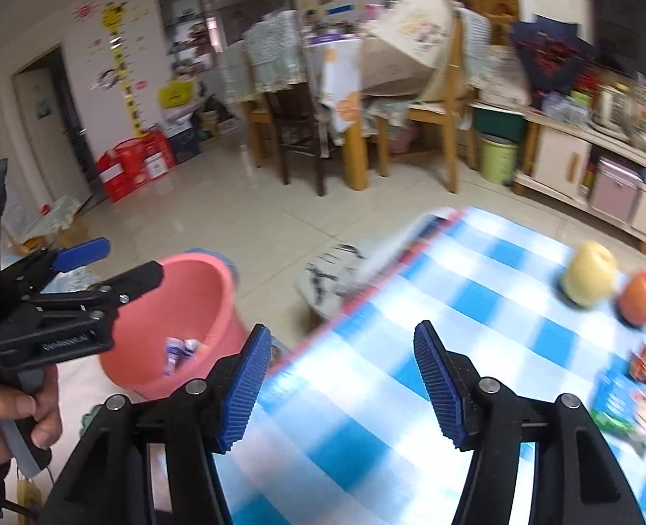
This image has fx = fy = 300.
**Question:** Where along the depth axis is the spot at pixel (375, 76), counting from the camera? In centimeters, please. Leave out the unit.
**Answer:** 119.6

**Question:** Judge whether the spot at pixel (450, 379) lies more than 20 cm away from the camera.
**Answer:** No.

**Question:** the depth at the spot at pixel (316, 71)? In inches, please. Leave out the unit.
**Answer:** 43.1

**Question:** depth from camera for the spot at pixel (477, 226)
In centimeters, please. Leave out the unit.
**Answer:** 42.6

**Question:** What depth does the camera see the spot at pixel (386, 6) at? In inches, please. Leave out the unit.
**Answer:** 43.4

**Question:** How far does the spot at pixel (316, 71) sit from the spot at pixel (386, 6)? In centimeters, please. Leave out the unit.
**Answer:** 64.5

